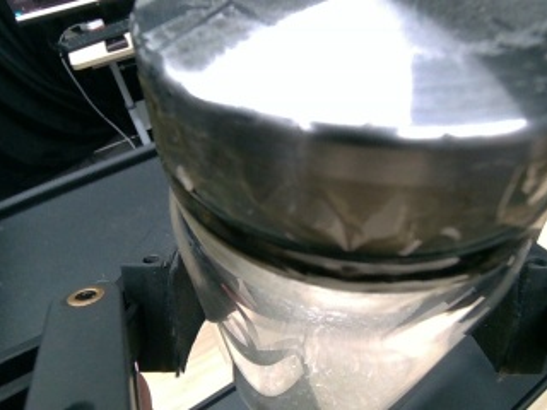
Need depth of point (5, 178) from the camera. 1.81 metres
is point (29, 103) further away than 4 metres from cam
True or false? false
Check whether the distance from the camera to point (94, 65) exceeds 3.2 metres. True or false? false
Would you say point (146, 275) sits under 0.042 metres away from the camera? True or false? false
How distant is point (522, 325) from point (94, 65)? 1.48 metres
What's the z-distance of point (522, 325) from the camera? 0.07 metres
